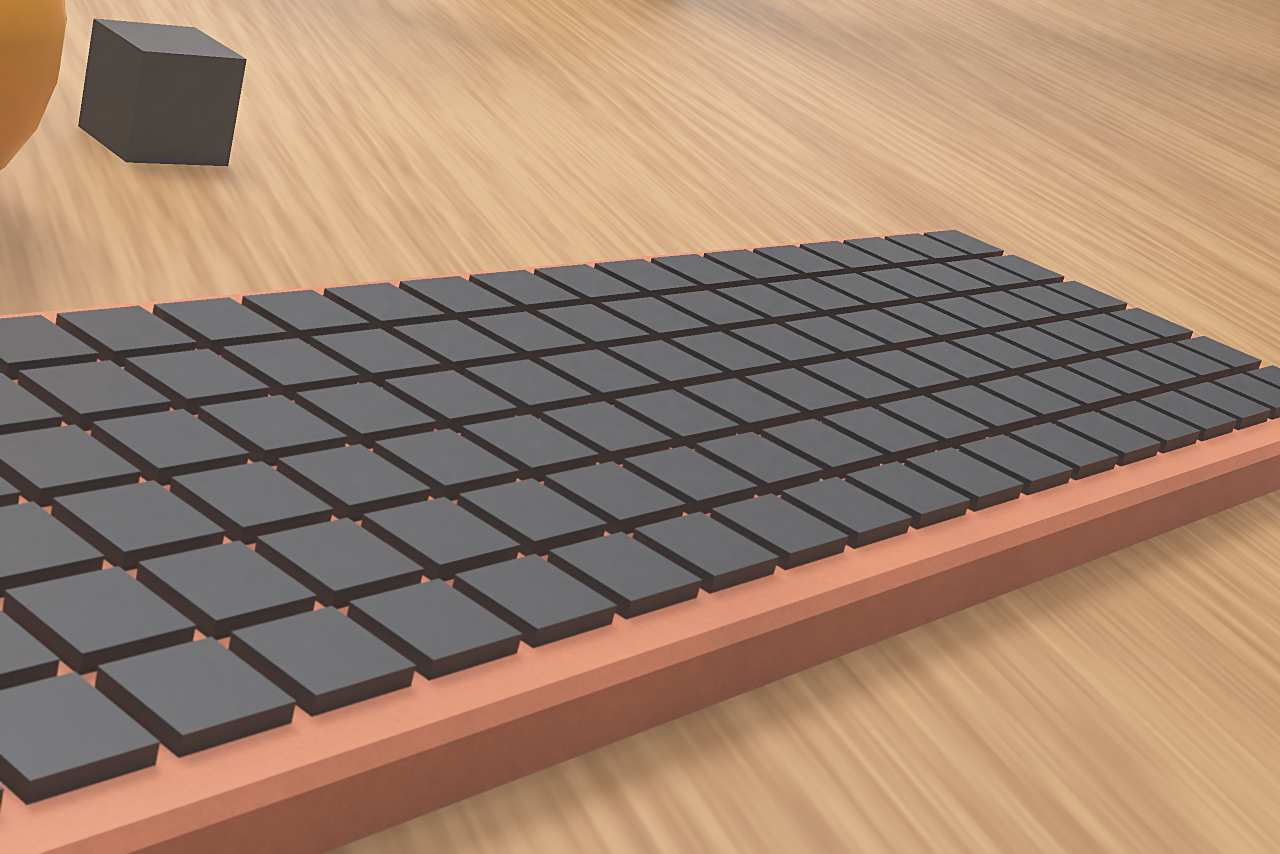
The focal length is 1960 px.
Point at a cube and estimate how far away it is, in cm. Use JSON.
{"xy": [161, 93], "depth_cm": 45.9}
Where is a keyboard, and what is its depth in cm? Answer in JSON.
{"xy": [542, 513], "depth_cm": 29.1}
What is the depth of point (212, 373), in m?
0.31
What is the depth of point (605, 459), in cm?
32.2
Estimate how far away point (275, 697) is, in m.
0.23
